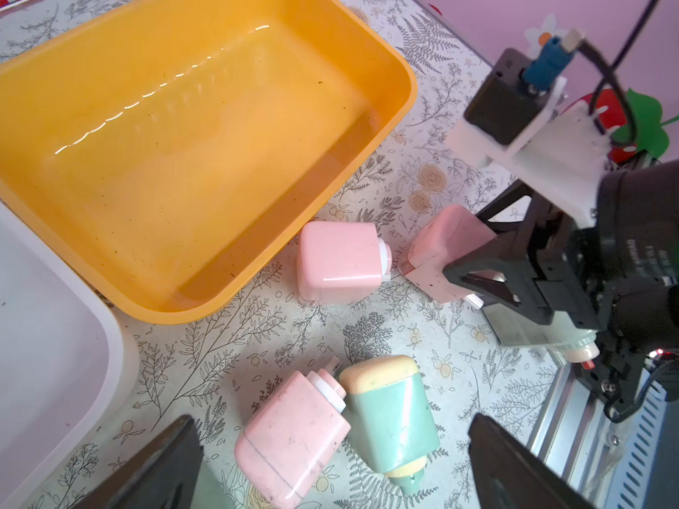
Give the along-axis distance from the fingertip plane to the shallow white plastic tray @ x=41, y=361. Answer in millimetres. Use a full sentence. To be level with the shallow white plastic tray @ x=41, y=361, the gripper must still advance 107 mm.
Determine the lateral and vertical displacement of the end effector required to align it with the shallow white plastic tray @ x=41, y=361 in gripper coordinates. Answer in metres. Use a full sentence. The in-plane displacement from the gripper axis to the shallow white plastic tray @ x=41, y=361 amounts to 0.237 m to the left and 0.080 m down.
